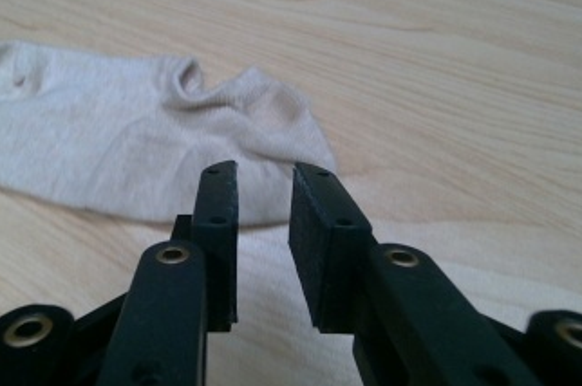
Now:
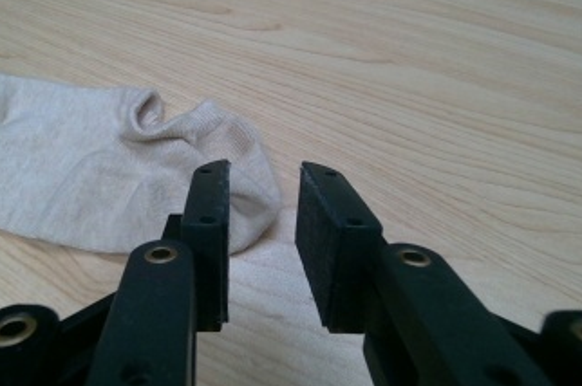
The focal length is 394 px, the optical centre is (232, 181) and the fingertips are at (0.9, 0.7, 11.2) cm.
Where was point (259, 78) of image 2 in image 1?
[297, 47]
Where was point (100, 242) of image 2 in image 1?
[150, 211]
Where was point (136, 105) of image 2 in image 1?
[179, 72]
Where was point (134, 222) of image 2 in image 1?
[185, 190]
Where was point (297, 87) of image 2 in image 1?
[337, 56]
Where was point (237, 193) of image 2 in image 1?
[292, 160]
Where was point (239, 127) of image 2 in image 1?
[287, 93]
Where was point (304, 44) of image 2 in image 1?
[341, 13]
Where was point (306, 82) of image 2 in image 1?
[346, 50]
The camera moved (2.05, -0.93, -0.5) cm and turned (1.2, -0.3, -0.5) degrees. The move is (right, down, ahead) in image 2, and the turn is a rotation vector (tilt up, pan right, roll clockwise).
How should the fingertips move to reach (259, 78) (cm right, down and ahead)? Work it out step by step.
Match in image 1: (297, 47)
Lens distortion: small
Corrected for the turn = (297, 47) rotated by (-1.2, 0.3, 0.5) degrees = (300, 57)
Shift in x = 300 - 259 = 41 px
Pixels from centre = 300 - 232 = 68 px
Depth = (focal length × move right - pixels from centre × move ahead) / shift = (394 × 2.05 - 68 × (-0.5)) / 41 = (807.7 - (-34)) / 41 = 841.7 / 41 = 20.5 cm
Right of the camera = (x - centre x) × depth / focal length = (259 - 232) × 20.5 / 394 = 1.4 cm
Down from the camera = (y - centre y) × depth / focal length = (78 - 181) × 20.5 / 394 = -5.4 cm
From the fingertips = (right, down, depth) - fingertips = (1.4, -5.4, 20.5) - (0.9, 0.7, 11.2) = (0.5, -6.1, 9.3) cm
Would the fingertips close on that exact spot? no
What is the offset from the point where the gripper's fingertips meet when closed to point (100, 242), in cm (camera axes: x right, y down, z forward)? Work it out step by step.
Match in image 1: (150, 211)
Lens distortion: small
Corrected for the turn = (150, 211) rotated by (-1.2, 0.3, 0.5) degrees = (152, 219)
Shift in x = 152 - 100 = 52 px
Pixels from centre = 152 - 232 = -80 px
Depth = (focal length × move right - pixels from centre × move ahead) / shift = (394 × 2.05 - (-80) × (-0.5)) / 52 = (807.7 - 40) / 52 = 767.7 / 52 = 14.8 cm
Right of the camera = (x - centre x) × depth / focal length = (100 - 232) × 14.8 / 394 = -5.0 cm
Down from the camera = (y - centre y) × depth / focal length = (242 - 181) × 14.8 / 394 = 2.3 cm
From the fingertips = (right, down, depth) - fingertips = (-5.0, 2.3, 14.8) - (0.9, 0.7, 11.2) = (-5.9, 1.6, 3.6) cm
Would the fingertips close on that exact spot? no
